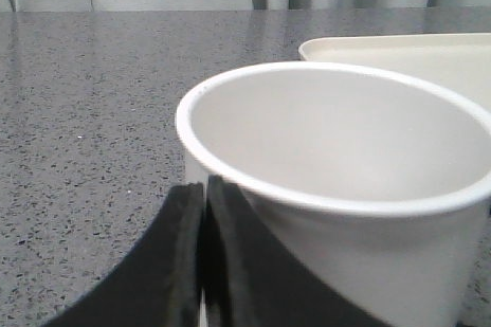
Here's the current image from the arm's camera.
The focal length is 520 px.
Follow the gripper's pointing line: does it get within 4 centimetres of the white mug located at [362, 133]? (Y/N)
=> N.
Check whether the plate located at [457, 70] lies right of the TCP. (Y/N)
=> Y.
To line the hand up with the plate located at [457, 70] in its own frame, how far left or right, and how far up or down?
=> Right by 21.0 centimetres / down by 5.5 centimetres.
